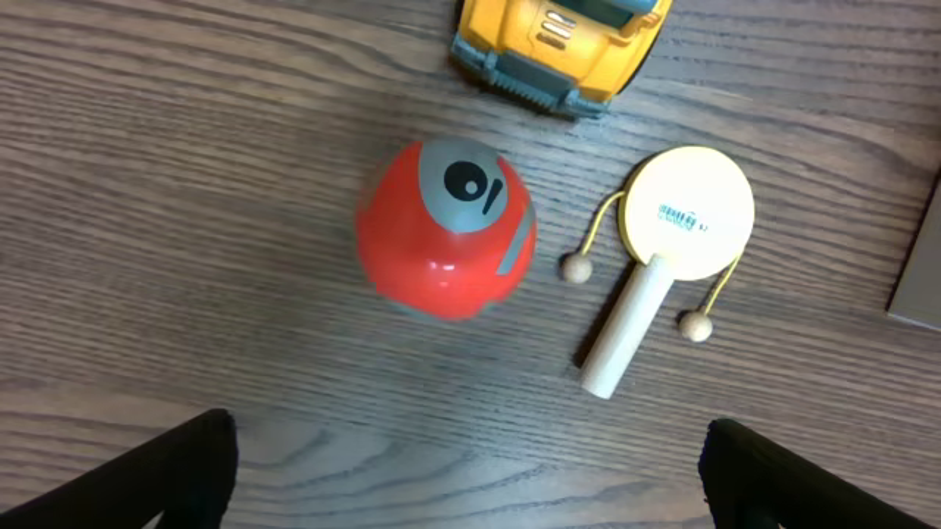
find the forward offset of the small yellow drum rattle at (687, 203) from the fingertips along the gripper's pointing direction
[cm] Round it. 10 centimetres.
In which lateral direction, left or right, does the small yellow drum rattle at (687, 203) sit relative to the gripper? Right.
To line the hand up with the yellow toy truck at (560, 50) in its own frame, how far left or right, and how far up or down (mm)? Move 26 millimetres to the right and 68 millimetres up.
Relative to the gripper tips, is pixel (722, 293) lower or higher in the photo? Pixel (722, 293) is higher in the photo.
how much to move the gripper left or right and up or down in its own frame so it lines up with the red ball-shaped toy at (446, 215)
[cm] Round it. Left by 1 centimetre and up by 3 centimetres.
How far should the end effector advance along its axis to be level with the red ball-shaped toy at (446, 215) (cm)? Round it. 5 centimetres.
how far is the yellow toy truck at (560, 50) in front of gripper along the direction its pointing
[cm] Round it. 8 centimetres.
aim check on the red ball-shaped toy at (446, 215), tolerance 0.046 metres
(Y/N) Y.
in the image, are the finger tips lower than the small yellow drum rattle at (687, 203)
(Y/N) Y.
